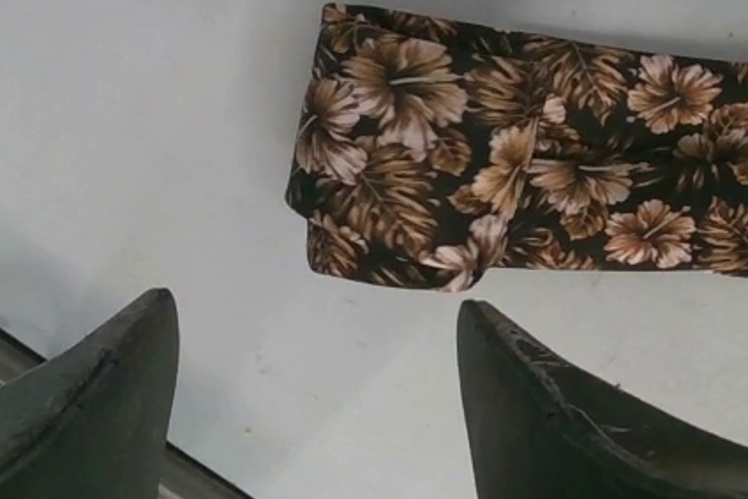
How far apart sideways are the gripper tips and the fabric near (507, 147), and in what direction, in cm? Roughly is fine.
Right by 5 centimetres.
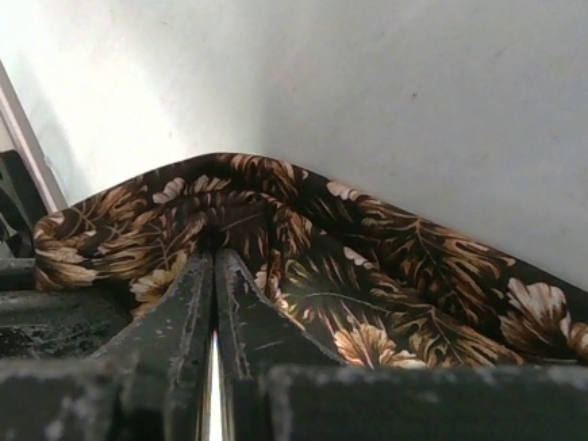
How far apart sideways are the gripper tips and the fabric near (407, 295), and in what direction, in cm? Roughly is fine.
Right by 4 centimetres.
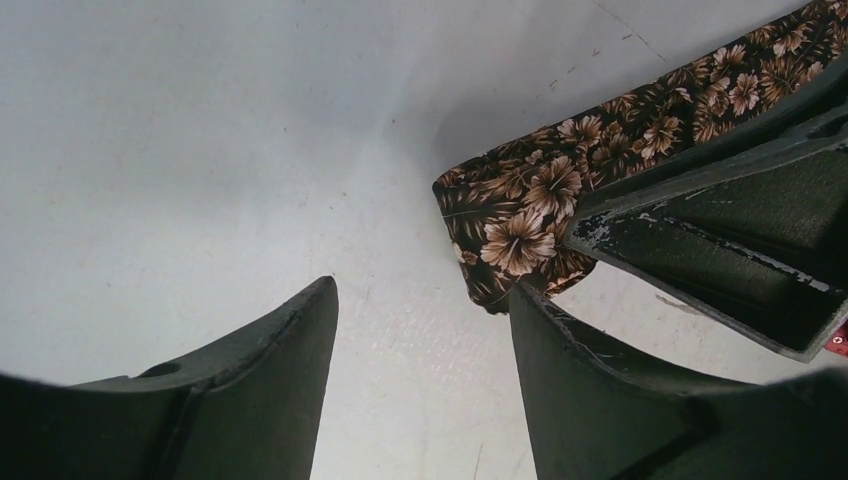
How far apart sideways are the gripper tips and the fabric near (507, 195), and in what direction, in cm? Roughly is fine.
Right by 3 centimetres.
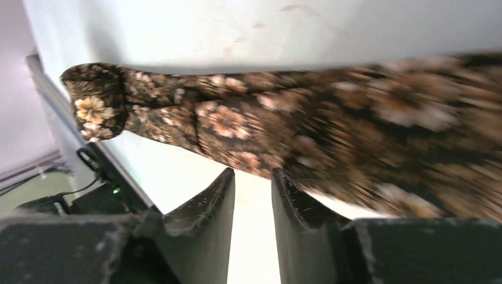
How far apart sideways are the gripper tips and the fabric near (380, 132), and in what direction, in cm? Roughly is fine.
Right by 5 centimetres.
